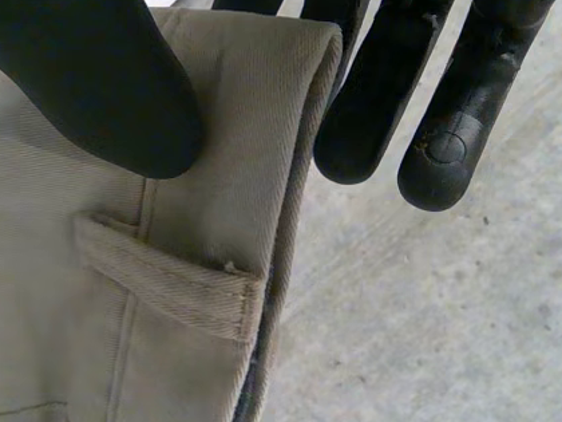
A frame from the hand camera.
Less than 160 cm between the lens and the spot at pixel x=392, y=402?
Yes.
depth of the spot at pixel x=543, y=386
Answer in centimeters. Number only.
63.0
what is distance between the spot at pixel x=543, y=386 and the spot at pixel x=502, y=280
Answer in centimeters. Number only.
13.0
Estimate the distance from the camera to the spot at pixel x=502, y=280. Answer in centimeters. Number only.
66.9
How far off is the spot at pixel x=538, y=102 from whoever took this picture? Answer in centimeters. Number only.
69.5
